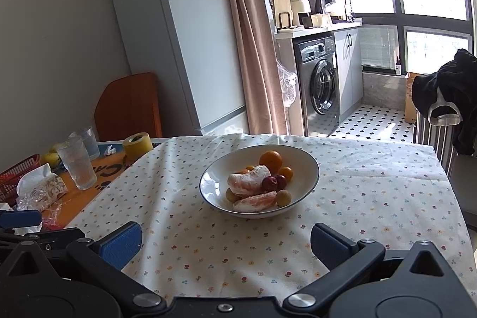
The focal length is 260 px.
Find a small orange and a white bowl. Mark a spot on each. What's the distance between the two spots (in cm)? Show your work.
Small orange: at (271, 159), depth: about 48.4 cm
White bowl: at (214, 186), depth: about 47.4 cm
Difference across the image: about 11.6 cm
Depth difference = 48.4 - 47.4 = 1.0 cm
Distance = sqrt(difference across the image^2 + depth difference^2) = sqrt(11.6^2 + 1.0^2) = 11.6 cm
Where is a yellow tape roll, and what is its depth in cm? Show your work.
Pixel: (137, 145)
Opposite edges: (125, 152), (150, 139)
Size in pixels = sqrt((150 - 125)^2 + (152 - 139)^2) = 28 px
Physical size: about 7.9 cm
Depth = focal length * physical size / size in pixels = 260 * 7.9 / 28 = 73.4 cm
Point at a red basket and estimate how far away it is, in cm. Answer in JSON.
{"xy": [6, 191], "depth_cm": 60.5}
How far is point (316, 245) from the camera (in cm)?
12.2
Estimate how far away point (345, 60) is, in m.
2.102
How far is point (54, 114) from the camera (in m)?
1.189
